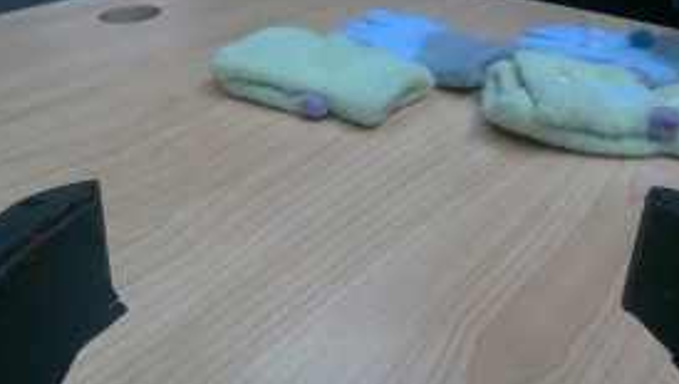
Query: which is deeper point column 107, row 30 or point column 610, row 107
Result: Point column 107, row 30, I'd say.
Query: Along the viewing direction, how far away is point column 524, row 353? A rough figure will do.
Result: 16 centimetres from the camera.
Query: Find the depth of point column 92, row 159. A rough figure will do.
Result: 25 centimetres or so.
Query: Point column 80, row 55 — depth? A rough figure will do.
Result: Looks like 36 centimetres.
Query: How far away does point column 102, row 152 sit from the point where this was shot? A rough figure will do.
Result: 25 centimetres.
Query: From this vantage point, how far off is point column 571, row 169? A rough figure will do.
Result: The depth is 24 centimetres.
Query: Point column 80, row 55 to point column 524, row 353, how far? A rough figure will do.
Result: Around 33 centimetres.
